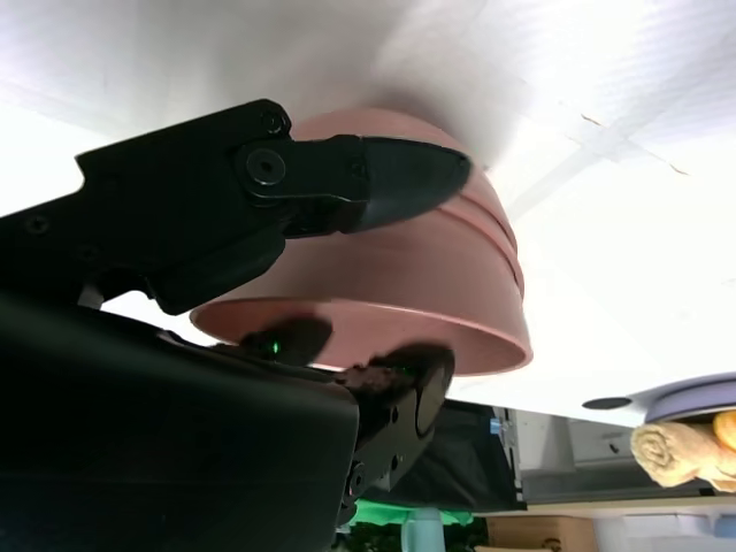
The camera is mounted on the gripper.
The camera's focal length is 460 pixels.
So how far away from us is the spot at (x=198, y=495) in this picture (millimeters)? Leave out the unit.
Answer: 63
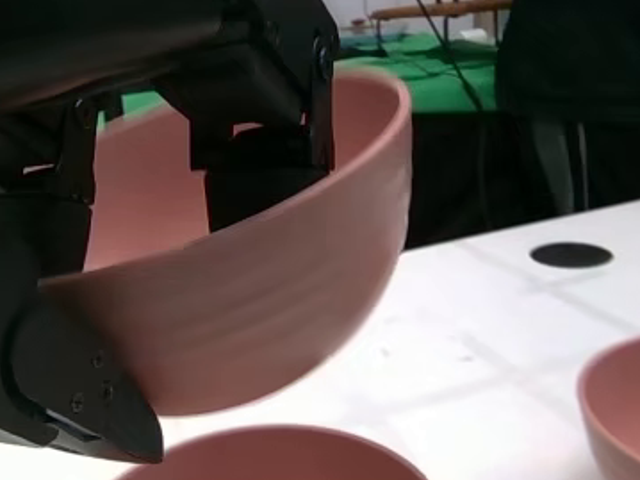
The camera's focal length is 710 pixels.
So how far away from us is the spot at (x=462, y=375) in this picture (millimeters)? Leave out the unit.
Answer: 408
